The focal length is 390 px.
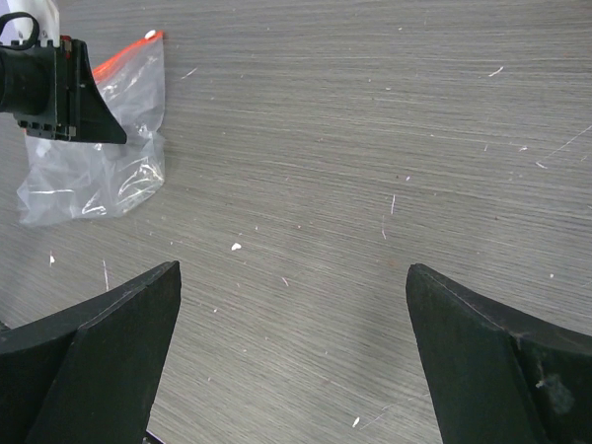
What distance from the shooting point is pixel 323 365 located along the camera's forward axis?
308 mm

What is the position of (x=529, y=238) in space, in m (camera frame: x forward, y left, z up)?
(0.271, -0.165, -0.011)

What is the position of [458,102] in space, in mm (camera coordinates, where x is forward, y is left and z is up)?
(320, -135, 100)

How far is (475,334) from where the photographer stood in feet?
0.298

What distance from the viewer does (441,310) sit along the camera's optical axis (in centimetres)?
11.2

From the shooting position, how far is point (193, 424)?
34.2 cm

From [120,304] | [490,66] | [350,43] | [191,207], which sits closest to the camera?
[120,304]

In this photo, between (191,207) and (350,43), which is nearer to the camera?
(350,43)

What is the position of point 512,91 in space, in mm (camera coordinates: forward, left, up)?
(303, -171, 103)

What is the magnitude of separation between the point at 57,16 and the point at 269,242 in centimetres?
29.5

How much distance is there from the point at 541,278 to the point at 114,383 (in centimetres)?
26.9

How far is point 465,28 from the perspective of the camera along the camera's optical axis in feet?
1.099

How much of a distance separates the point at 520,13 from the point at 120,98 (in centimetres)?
46.8

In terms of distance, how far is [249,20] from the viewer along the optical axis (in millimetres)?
455

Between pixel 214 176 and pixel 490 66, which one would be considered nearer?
pixel 490 66

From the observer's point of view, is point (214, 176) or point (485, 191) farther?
point (214, 176)

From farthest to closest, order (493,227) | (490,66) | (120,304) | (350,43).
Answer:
1. (350,43)
2. (490,66)
3. (493,227)
4. (120,304)

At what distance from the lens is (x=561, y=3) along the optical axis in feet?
1.001

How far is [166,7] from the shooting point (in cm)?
53.4

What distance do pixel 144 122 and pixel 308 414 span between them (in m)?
0.386

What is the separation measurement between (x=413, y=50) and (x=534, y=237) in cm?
19.5

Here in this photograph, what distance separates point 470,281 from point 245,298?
19.1 cm

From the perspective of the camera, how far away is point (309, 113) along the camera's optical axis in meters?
0.381
